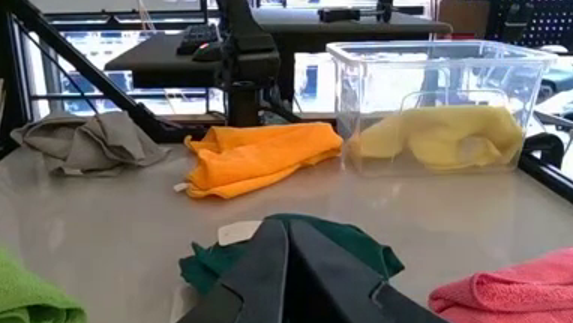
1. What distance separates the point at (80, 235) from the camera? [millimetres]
467
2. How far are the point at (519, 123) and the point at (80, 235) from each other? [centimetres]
54.1
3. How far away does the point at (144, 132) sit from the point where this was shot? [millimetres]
672
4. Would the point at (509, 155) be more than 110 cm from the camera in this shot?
No
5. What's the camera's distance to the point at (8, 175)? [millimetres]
604
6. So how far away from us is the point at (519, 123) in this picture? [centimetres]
64.5
